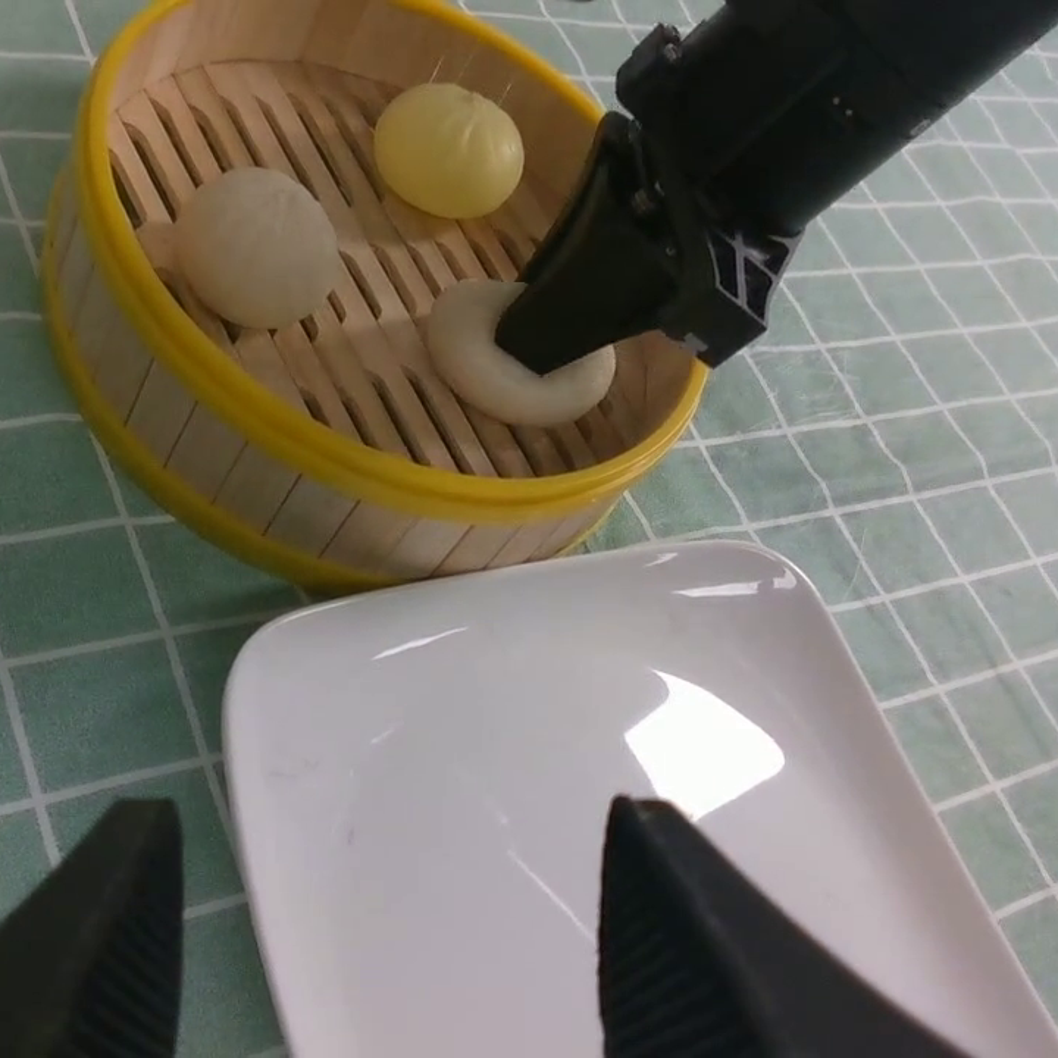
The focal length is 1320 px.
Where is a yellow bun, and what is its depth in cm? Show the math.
Position in the image: (450, 149)
Edge pixels: (381, 117), (516, 185)
Size in the image = √((516 − 381)² + (185 − 117)²) = 151 px
Actual size ≈ 5.4 cm
Depth = focal length × actual size ÷ size in the image = 1320 × 5.4 ÷ 151 = 47.2 cm
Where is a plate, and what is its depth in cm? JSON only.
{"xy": [457, 707], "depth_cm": 41.2}
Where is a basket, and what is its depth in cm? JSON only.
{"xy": [294, 431], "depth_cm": 36.8}
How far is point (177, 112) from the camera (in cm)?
47.2
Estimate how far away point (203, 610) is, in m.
0.402
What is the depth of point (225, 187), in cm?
40.8
